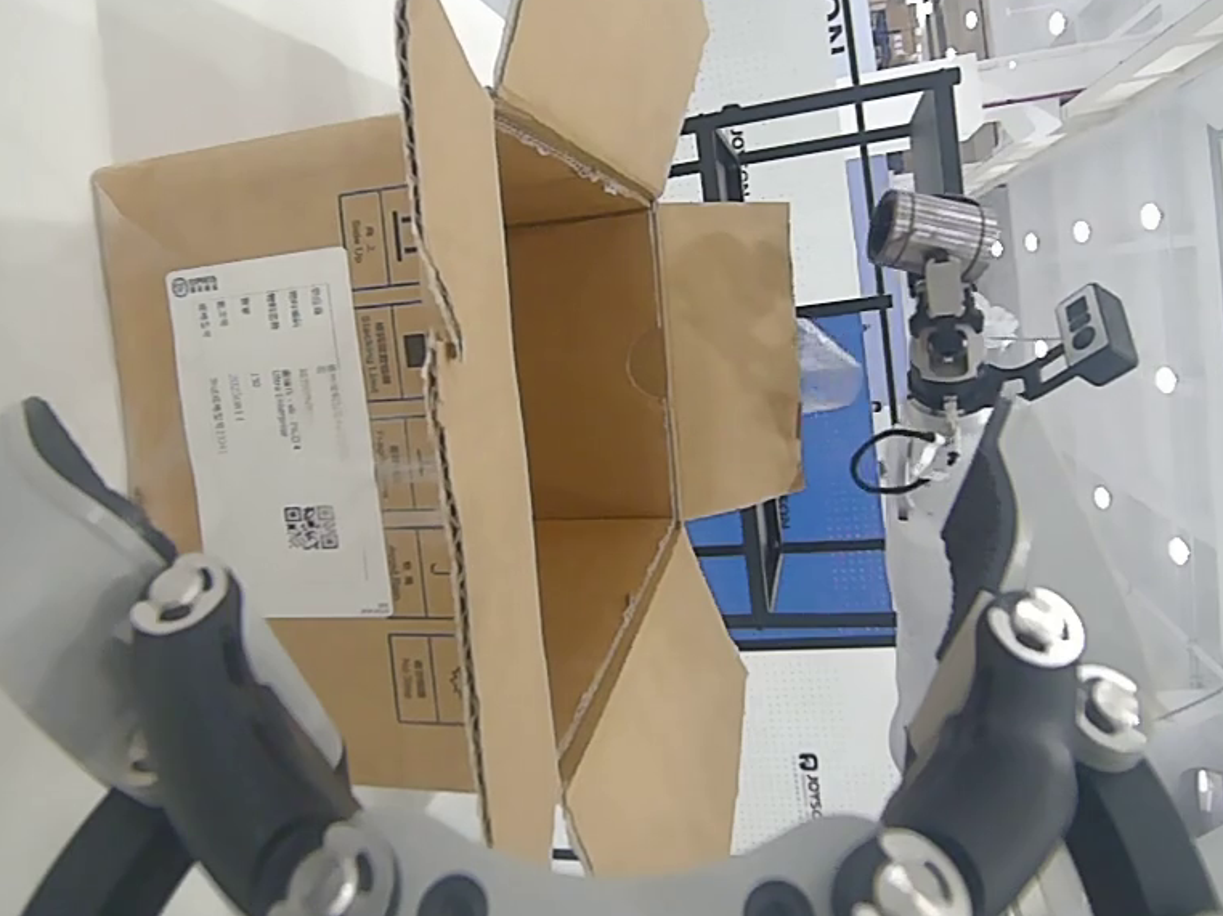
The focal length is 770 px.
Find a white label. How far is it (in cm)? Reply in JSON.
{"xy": [267, 334], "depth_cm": 26.3}
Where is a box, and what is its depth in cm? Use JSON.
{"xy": [345, 363], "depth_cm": 25.8}
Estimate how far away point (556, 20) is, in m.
0.26
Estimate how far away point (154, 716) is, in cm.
7.5
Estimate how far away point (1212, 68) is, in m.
4.31
